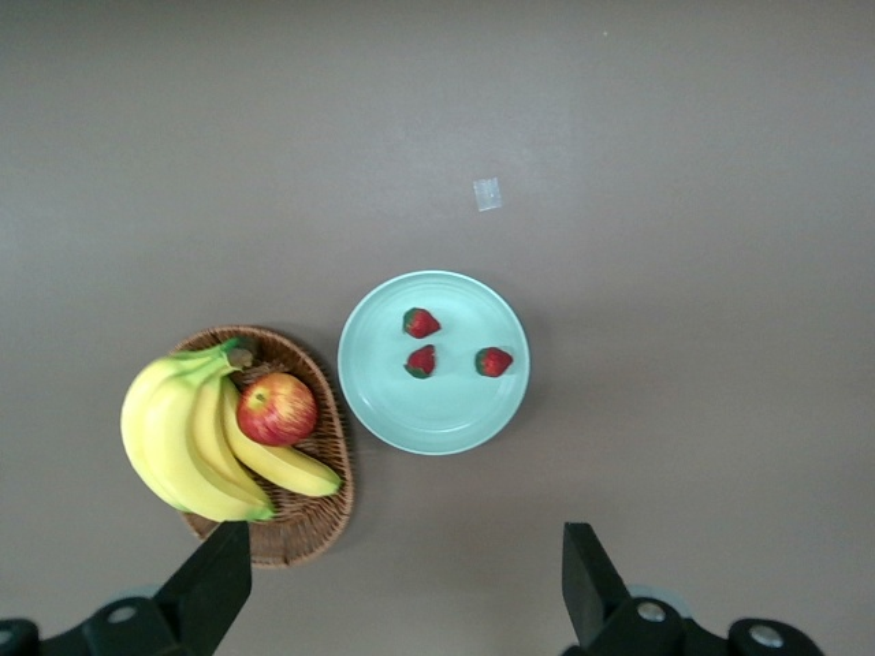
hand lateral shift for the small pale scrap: 5.6 cm right
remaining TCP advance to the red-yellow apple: 34.9 cm
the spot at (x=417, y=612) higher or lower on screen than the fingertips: lower
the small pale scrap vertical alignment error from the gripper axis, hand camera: 17.3 cm up
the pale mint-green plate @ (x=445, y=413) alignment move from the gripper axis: 1.3 cm right, 6.0 cm down
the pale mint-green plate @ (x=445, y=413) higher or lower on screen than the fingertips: higher
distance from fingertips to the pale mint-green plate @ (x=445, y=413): 41.2 cm
